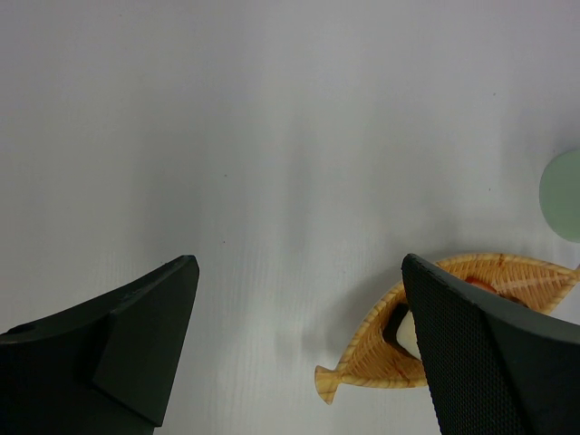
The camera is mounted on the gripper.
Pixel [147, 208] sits 30.9 cm from the camera.
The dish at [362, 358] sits 31.1 cm from the camera.
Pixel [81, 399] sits 7.5 cm from the camera.
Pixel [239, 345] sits 31.9 cm from the camera.
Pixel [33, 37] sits 29.8 cm from the camera.
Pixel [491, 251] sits 37.3 cm from the camera.
